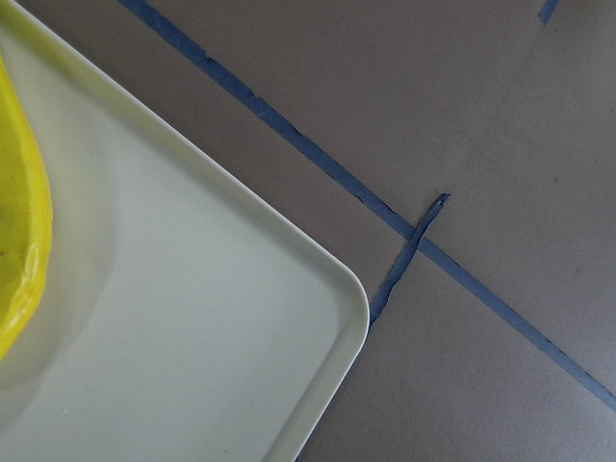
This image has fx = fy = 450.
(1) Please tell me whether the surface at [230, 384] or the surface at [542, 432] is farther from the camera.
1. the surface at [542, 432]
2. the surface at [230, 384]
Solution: 1.
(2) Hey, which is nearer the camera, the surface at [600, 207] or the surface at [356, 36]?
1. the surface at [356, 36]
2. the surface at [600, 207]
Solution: 1.
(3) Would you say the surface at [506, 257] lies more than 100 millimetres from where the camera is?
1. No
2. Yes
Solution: 2.
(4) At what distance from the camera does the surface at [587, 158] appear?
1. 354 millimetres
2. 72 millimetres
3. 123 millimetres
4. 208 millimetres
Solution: 1.
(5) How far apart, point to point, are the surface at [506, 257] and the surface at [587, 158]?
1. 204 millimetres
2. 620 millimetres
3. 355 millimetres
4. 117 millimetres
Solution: 4.
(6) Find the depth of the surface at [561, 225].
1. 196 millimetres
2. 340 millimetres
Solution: 2.
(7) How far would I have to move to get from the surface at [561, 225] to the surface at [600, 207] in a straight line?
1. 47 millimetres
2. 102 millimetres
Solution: 1.
